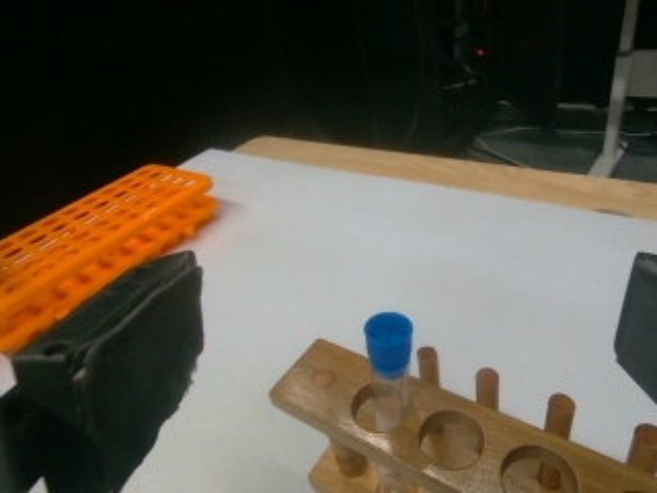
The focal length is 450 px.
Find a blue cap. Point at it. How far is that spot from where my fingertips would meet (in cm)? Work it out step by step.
Where the fingertips would meet: at (397, 280), depth ≈ 11.2 cm
Blue cap: at (389, 325), depth ≈ 15.0 cm
Forward = object depth − fingertip depth = 15.0 − 11.2 = 3.8 cm
Right of the fingertips ≈ 0.0 cm
Down from the fingertips ≈ 1.8 cm
Distance = √(forward² + right² + down²) = √(3.8² + 0.0² + 1.8²) = 4.2 cm
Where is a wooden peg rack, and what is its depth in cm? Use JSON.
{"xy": [458, 446], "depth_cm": 16.3}
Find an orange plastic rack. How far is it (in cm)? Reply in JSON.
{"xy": [50, 266], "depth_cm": 38.1}
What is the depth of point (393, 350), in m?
0.143
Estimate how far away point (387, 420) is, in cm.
16.2
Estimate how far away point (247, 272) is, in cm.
40.4
